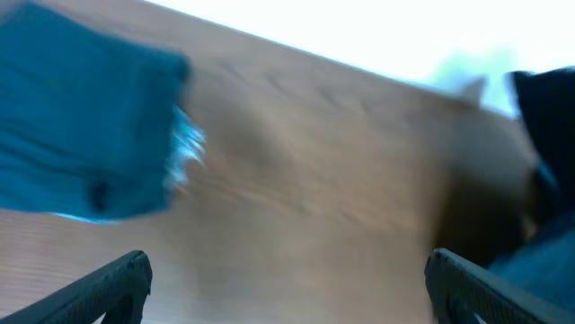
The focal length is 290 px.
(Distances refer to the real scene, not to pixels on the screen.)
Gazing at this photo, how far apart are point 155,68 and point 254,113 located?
17.3 centimetres

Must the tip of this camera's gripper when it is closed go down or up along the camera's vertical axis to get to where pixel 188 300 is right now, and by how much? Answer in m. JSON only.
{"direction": "down", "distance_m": 0.138}

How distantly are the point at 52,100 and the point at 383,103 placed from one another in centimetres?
54.8

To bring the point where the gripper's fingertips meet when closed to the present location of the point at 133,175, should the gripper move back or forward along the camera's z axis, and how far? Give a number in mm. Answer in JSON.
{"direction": "forward", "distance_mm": 233}

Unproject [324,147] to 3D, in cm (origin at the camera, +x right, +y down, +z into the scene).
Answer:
(6.2, -2.7, 52.2)

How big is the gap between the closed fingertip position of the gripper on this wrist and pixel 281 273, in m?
0.338

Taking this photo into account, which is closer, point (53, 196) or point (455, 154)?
point (53, 196)

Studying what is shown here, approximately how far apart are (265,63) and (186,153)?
0.828 feet

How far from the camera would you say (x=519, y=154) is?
0.696 metres

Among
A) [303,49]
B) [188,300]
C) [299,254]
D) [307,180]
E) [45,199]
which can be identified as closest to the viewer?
[45,199]

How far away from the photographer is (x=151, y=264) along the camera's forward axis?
0.365 metres

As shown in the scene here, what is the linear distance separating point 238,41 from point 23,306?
0.494m

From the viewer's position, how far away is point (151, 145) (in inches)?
13.62

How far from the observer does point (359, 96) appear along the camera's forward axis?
0.600 metres

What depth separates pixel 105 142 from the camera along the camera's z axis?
1.065ft

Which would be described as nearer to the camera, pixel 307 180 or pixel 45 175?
pixel 45 175

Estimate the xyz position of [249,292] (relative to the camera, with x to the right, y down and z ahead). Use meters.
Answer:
(-0.054, 0.173, 0.388)

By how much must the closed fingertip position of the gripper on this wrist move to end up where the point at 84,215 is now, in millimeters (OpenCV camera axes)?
(-213, 21, 205)

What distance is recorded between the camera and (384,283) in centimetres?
45.3

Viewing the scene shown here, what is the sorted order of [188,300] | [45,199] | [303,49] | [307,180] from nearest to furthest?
[45,199] < [188,300] < [307,180] < [303,49]

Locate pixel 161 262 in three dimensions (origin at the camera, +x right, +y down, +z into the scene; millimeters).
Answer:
(-164, 127, 369)

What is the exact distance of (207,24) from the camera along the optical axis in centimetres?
54.9

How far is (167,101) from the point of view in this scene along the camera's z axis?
1.206ft

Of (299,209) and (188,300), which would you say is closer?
(188,300)

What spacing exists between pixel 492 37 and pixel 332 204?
442mm

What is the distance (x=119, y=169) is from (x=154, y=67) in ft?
0.469

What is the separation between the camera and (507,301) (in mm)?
63
